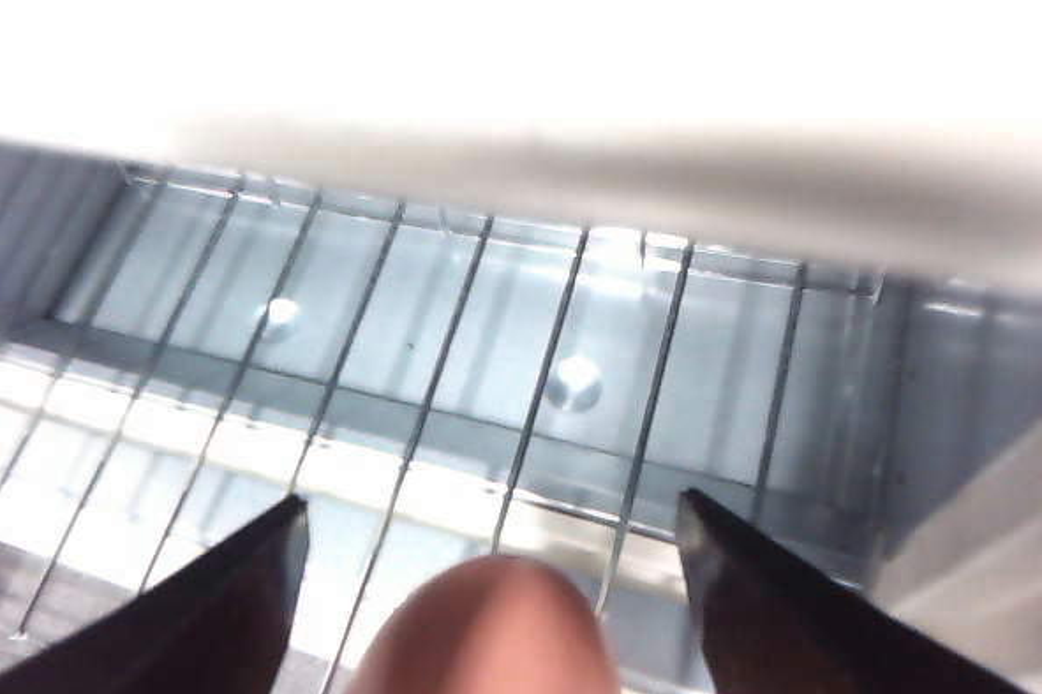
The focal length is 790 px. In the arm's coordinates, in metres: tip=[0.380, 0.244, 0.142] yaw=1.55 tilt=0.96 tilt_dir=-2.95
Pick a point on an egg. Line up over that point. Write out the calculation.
Egg: pixel (478, 666)
Where the gripper would land: (536, 564)
Gap right in the image ≈ -0.008 m
Gap up in the image ≈ -0.019 m
Image right, in the arm's axes = (cos(yaw), sin(yaw)) = (cos(1.55), sin(1.55)) = (0.021, 1.000)
Image up, in the arm's axes = (-sin(yaw), cos(yaw)) = (-1.000, 0.021)
Move = gap right × image right + gap up × image up = -0.008 × (0.021, 1.000) + (-0.019) × (-1.000, 0.021) = (0.019, -0.008) m
Target = tip + move = (0.380, 0.244) + (0.019, -0.008) = (0.399, 0.236) m
Length of the move = √(0.019² + (-0.008)²) = 0.021 m
Already lined up (within 0.02 m)? 0.021 ≥ 0.02, so no
